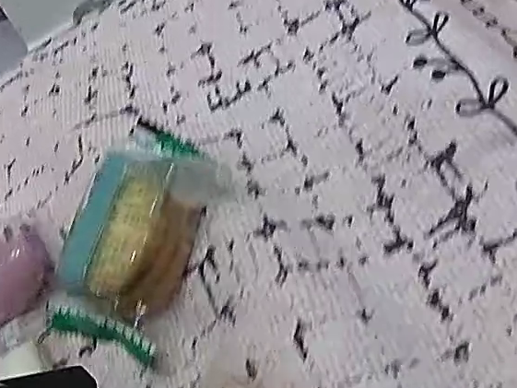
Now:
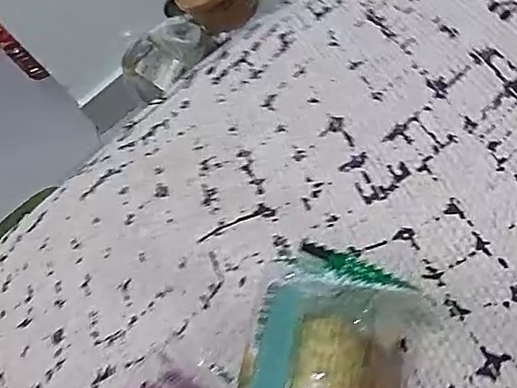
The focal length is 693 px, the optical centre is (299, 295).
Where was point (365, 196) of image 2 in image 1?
[212, 104]
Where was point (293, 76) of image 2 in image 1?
[183, 10]
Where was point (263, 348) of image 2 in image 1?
[90, 202]
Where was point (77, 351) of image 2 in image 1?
out of view
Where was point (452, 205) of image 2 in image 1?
[277, 115]
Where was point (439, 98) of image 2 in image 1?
[290, 33]
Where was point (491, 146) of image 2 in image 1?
[320, 72]
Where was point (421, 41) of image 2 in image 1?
out of view
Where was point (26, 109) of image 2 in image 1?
out of view
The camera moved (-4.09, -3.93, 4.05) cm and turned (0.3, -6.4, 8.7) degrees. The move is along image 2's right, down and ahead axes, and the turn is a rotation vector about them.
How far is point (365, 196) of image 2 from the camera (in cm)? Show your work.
In image 1: (212, 104)
Lens distortion: too large to triangulate
Estimated depth: about 24.8 cm
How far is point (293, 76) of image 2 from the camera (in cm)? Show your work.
In image 1: (183, 10)
Lens distortion: too large to triangulate
Estimated depth: about 29.6 cm
